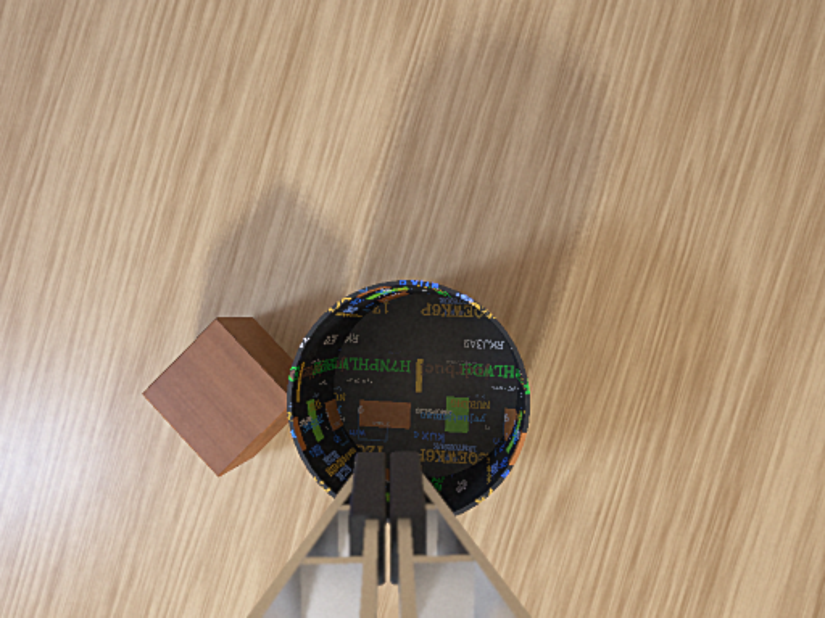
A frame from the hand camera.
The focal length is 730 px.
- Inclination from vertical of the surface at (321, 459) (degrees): 0
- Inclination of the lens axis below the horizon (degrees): 83
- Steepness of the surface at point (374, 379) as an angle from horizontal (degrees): 0
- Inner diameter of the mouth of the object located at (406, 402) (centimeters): 6.7
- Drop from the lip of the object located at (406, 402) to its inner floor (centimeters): 5.3
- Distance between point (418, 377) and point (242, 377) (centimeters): 6.2
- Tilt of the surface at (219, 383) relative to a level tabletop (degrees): 0
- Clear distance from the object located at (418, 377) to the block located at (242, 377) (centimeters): 0.5
